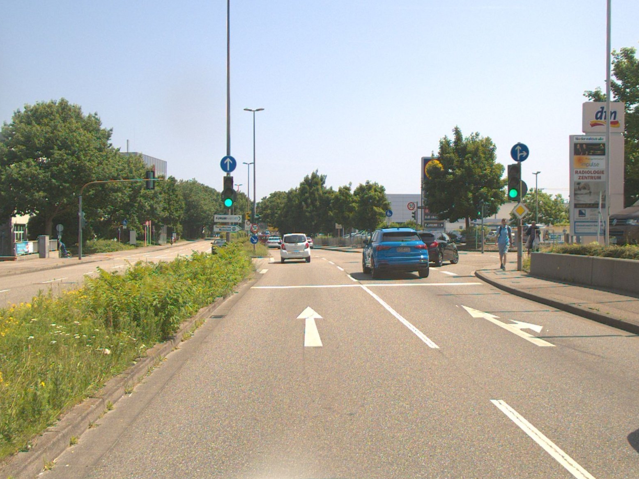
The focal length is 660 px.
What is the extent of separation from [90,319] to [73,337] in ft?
2.39

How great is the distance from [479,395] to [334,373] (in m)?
1.71

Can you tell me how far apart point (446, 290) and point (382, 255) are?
4387 millimetres

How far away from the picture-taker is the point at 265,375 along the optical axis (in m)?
7.19

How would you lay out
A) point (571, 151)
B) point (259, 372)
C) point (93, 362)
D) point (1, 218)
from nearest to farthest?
point (93, 362), point (259, 372), point (571, 151), point (1, 218)

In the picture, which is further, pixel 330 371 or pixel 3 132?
pixel 3 132

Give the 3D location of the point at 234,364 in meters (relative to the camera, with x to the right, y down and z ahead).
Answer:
(-1.02, 1.43, 7.92)

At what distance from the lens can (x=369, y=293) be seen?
53.9ft

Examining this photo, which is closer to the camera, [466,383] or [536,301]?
[466,383]

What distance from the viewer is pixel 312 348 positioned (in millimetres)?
8840

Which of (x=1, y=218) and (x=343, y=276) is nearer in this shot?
(x=343, y=276)

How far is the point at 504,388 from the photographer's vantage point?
21.7ft

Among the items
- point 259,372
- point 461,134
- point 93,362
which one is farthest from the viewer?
point 461,134

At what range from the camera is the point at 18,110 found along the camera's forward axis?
73497 millimetres

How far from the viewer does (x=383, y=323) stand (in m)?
11.2

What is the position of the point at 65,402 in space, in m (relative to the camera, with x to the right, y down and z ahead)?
(-1.96, 1.20, 5.09)

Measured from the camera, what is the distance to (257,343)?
9.24 meters

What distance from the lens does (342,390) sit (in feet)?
21.1

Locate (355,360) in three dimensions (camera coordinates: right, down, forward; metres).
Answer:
(0.44, 1.39, 8.00)

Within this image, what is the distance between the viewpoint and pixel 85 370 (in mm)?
6142

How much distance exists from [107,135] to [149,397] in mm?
73467

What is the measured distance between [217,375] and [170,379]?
501 millimetres

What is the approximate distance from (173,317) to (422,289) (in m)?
9.64
